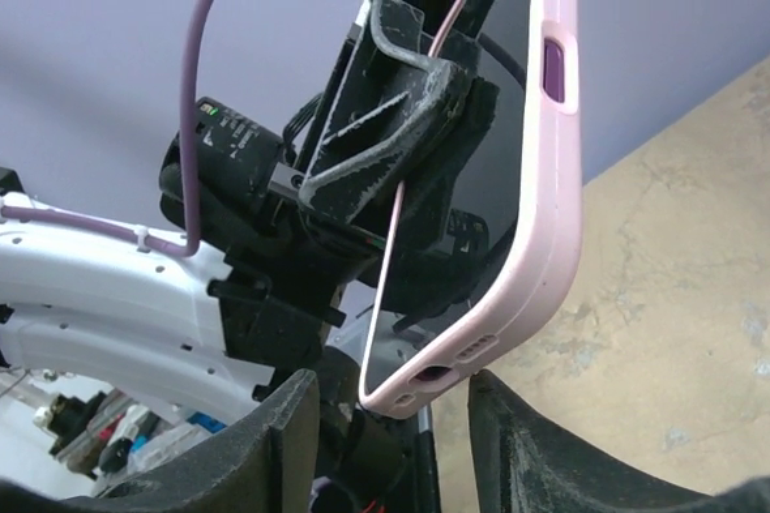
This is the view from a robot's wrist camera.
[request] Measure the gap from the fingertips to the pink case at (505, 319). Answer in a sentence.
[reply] From the fingertips, the distance to the pink case at (505, 319) comes to 6.0 cm.
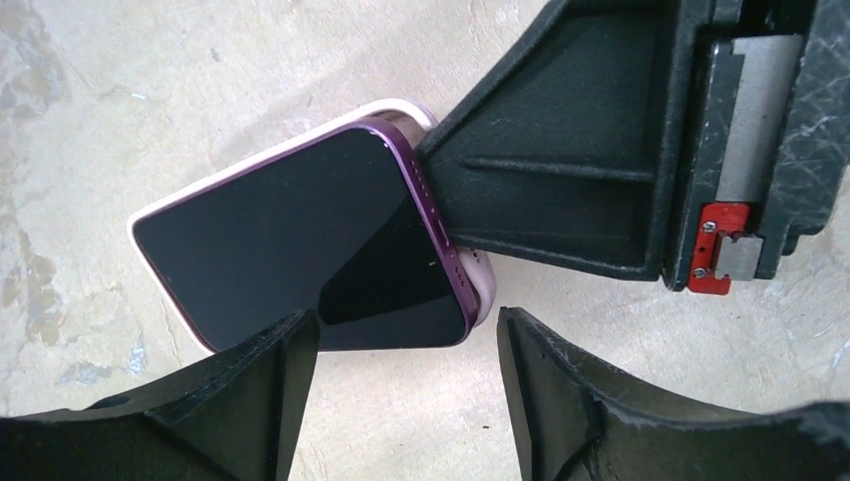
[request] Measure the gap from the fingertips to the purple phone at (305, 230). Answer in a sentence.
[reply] From the fingertips, the distance to the purple phone at (305, 230) comes to 4.6 cm.
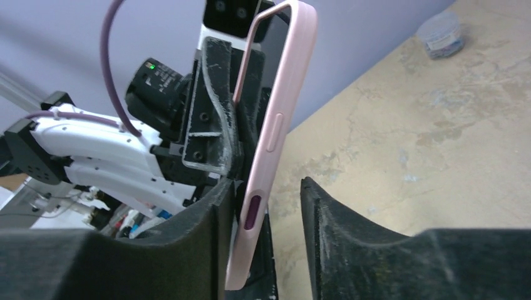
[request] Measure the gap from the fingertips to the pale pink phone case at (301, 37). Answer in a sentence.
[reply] From the fingertips, the distance to the pale pink phone case at (301, 37) comes to 7.5 cm.
